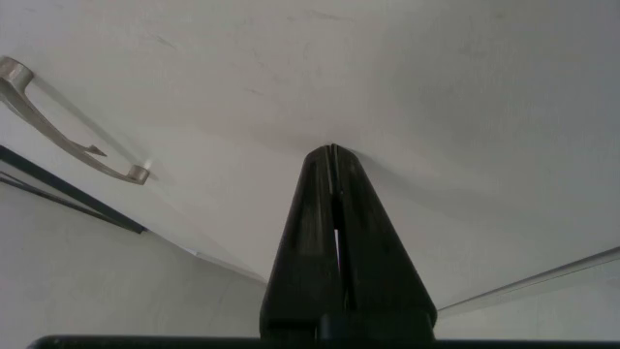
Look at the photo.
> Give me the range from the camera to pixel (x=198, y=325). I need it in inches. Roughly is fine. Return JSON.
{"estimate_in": 32}
